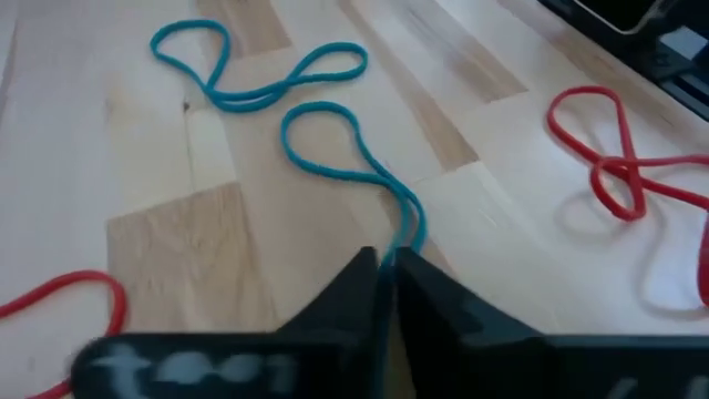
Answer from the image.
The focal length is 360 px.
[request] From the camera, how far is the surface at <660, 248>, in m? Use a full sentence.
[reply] The image puts the surface at <660, 248> at a depth of 0.12 meters.
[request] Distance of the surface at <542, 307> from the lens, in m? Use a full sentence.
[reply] The camera sees the surface at <542, 307> at a depth of 0.11 meters.
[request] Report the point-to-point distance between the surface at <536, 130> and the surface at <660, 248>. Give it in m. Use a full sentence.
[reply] The distance of the surface at <536, 130> from the surface at <660, 248> is about 0.06 meters.
